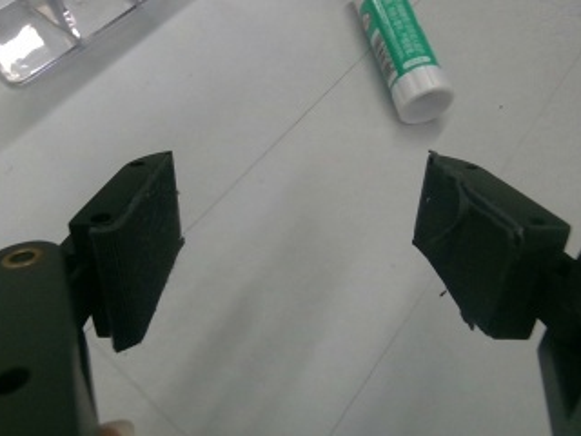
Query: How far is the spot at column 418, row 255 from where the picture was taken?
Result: 16.5 centimeters
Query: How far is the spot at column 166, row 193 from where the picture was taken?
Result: 10.0 centimeters
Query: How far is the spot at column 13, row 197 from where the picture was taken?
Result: 16.3 centimeters
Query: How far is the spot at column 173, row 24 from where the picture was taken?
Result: 21.1 centimeters
